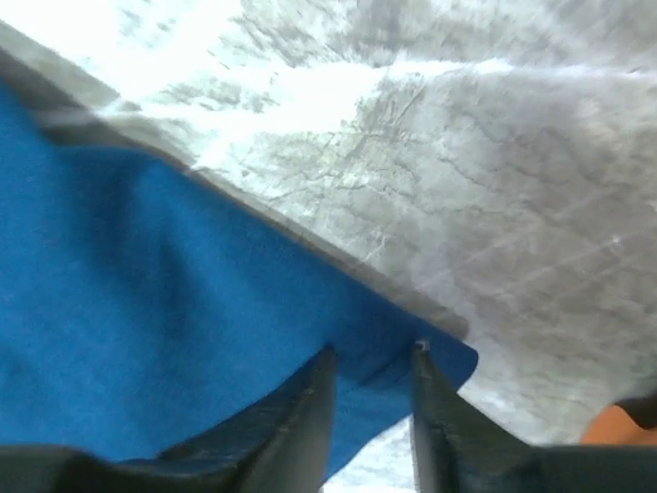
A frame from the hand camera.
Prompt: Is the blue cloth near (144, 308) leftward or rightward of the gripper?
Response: left

